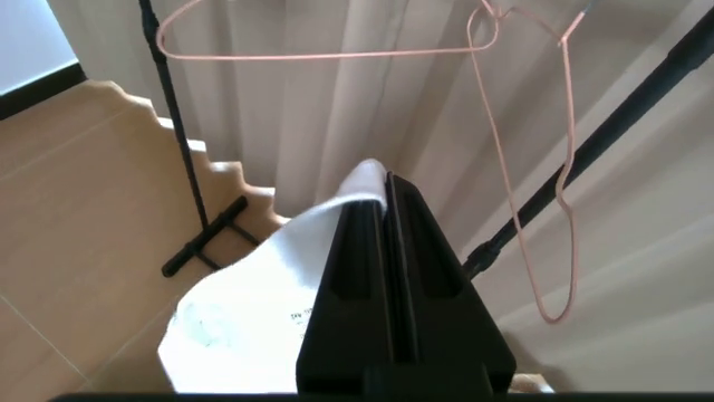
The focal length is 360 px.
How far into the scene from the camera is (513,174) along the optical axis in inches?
28.05

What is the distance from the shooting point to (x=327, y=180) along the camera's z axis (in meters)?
0.994

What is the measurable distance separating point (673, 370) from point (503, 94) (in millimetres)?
761

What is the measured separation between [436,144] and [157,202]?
1.136 m

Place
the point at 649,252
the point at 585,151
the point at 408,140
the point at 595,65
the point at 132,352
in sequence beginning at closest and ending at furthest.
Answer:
the point at 585,151
the point at 595,65
the point at 649,252
the point at 408,140
the point at 132,352

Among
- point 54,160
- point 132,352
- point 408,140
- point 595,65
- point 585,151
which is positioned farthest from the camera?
point 54,160

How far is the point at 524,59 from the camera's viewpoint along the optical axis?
58.6 cm

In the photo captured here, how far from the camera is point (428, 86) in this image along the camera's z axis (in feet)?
2.459

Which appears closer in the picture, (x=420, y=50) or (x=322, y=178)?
(x=420, y=50)

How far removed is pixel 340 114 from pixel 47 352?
3.697ft

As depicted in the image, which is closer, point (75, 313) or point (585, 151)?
point (585, 151)

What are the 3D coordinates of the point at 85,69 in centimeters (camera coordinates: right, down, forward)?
(-117.2, -57.5, 156.0)

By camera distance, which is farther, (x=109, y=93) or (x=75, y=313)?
(x=109, y=93)

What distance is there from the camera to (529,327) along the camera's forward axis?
1.075m

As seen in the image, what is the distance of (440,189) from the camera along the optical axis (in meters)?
0.913

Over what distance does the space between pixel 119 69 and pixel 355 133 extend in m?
1.204

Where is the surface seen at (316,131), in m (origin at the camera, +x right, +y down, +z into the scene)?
(-0.106, -0.196, 1.008)

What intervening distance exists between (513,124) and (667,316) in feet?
1.637

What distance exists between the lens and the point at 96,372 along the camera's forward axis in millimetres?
1064

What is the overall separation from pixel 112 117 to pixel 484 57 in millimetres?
1616

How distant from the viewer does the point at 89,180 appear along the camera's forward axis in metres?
1.394

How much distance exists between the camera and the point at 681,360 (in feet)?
2.575

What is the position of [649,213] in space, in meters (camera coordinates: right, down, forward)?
(0.508, 0.021, 0.615)
